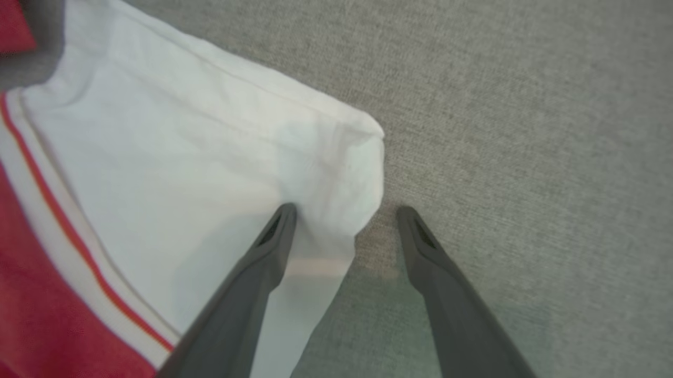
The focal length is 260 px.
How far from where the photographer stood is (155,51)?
9.2cm

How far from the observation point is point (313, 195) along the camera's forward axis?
0.306 ft

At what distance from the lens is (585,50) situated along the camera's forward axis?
0.095 meters

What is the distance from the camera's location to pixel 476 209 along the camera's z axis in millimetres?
96

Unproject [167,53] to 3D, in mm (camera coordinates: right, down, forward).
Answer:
(-60, -48, 92)

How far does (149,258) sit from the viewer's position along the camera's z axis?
0.095m

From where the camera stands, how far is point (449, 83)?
0.094 metres

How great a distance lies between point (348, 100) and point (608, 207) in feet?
0.360

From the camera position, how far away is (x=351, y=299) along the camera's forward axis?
0.097 meters

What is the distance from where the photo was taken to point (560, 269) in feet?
0.319

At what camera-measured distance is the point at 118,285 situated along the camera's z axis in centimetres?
9.6

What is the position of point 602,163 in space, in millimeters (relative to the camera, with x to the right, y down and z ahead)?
(104, -9, 96)

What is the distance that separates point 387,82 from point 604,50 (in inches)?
3.47

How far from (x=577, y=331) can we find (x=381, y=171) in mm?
103

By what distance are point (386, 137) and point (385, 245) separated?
0.131 feet

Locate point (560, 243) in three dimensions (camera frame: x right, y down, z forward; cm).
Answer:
(8.7, 2.2, 9.7)

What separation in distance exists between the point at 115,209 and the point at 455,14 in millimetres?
145
